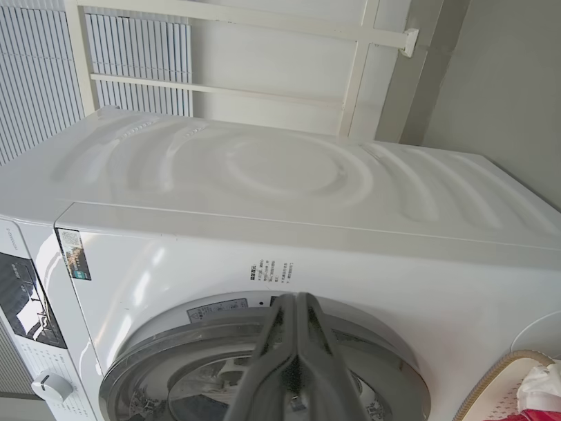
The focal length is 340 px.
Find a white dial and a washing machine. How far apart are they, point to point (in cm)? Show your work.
White dial: pixel (51, 386), depth ≈ 52.4 cm
Washing machine: pixel (164, 218), depth ≈ 39.3 cm
Offset across the image ≈ 34.0 cm
Depth offset = 52.4 - 39.3 = 13.1 cm
Straight-line distance = sqrt(offset across the image^2 + depth offset^2) = sqrt(34.0^2 + 13.1^2) = 36.4 cm
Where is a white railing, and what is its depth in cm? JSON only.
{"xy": [360, 33], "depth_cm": 101.7}
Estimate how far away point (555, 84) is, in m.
0.577
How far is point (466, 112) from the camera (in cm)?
85.0
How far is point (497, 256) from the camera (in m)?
0.403
